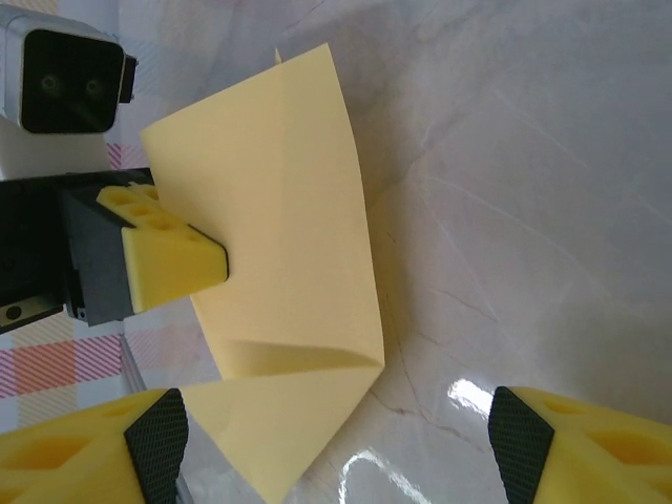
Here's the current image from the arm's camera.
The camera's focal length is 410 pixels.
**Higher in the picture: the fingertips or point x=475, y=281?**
point x=475, y=281

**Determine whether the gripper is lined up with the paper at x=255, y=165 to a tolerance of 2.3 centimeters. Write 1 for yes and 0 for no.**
0

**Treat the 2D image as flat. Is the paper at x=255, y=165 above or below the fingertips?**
above

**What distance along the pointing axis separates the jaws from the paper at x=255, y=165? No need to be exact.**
8 centimeters

